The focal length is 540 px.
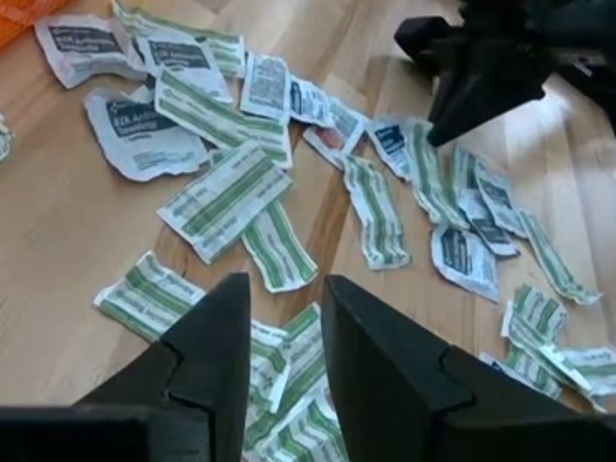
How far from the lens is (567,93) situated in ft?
2.290

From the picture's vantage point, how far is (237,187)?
276mm

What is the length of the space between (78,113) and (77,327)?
0.109 metres

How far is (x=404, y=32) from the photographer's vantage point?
455mm

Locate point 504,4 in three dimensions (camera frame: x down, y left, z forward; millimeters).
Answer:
(-156, -133, 382)

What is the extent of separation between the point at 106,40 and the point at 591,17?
0.275 m

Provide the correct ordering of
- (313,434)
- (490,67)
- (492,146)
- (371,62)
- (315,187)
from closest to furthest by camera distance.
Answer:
1. (313,434)
2. (315,187)
3. (490,67)
4. (371,62)
5. (492,146)

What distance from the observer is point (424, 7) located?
0.593 metres

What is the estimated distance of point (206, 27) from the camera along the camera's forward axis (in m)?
0.343

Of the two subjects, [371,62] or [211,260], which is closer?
[211,260]

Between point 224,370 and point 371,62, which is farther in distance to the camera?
point 371,62

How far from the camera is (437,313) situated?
318 millimetres

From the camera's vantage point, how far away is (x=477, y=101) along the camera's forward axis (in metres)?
0.395

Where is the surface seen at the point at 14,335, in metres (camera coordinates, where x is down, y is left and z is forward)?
(0.037, 0.103, 0.177)

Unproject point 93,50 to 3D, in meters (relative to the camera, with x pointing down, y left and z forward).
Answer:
(-0.095, 0.113, 0.268)

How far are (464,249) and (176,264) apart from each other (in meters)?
0.207

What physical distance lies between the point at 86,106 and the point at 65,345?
0.120 m

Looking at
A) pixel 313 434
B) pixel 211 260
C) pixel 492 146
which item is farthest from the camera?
pixel 492 146

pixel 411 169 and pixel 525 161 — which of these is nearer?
pixel 411 169

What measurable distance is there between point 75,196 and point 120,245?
0.097 ft

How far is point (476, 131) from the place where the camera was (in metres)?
0.483

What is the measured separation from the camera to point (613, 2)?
32.5 centimetres

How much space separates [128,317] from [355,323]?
146 millimetres
